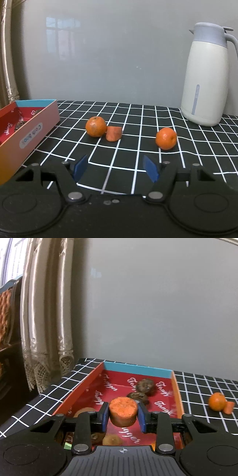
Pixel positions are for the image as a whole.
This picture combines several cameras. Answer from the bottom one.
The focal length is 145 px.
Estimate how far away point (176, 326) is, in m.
0.439
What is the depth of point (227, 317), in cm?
36.9
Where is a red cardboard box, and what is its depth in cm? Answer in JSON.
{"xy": [177, 393], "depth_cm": 23.2}
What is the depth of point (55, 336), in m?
0.507
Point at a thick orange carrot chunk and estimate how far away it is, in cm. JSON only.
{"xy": [123, 410], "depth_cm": 12.7}
